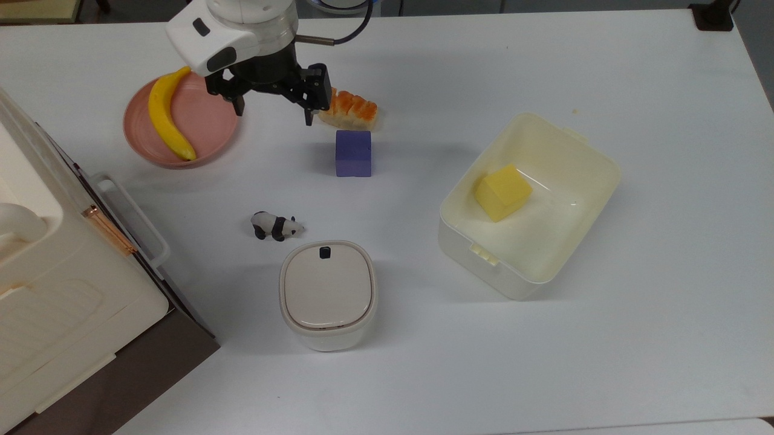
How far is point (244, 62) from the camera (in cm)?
57.6
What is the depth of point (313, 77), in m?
0.634
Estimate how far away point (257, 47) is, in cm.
54.1
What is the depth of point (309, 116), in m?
0.702
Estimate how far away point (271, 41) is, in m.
0.541
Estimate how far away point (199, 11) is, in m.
0.528
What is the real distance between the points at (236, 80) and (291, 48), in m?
0.112
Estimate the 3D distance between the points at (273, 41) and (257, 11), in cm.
4.3
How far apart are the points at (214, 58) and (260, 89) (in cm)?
13.8
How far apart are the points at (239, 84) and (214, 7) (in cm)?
16.5
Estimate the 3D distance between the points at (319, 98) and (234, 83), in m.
0.116
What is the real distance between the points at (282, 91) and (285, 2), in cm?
14.5
